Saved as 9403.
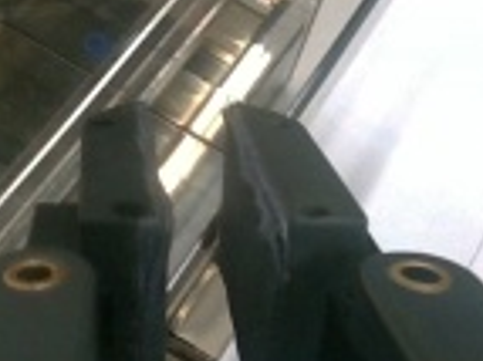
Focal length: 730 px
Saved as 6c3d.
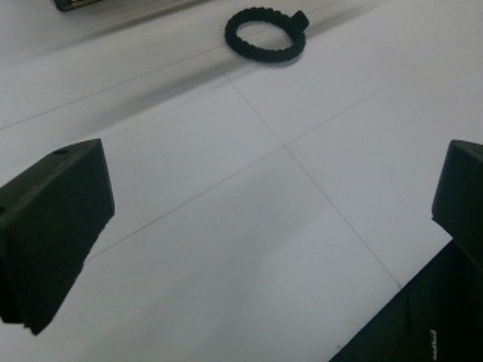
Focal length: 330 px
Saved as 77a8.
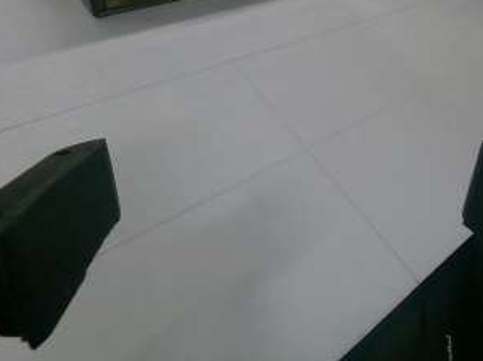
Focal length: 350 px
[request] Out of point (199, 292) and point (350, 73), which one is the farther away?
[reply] Point (350, 73)
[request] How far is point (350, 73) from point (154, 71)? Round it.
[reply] About 0.15 m
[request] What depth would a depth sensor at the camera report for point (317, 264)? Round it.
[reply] About 0.19 m
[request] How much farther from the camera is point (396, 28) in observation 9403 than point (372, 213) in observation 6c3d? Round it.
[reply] 0.08 m
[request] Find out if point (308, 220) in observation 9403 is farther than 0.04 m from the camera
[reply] Yes
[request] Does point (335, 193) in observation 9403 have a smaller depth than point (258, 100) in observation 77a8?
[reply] Yes
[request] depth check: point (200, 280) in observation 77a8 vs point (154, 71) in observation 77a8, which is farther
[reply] Point (154, 71) in observation 77a8
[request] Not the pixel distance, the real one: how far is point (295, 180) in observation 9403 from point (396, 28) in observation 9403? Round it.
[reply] About 0.19 m
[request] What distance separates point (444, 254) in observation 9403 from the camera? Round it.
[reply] About 0.23 m
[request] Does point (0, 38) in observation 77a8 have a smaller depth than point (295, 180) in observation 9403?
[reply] No
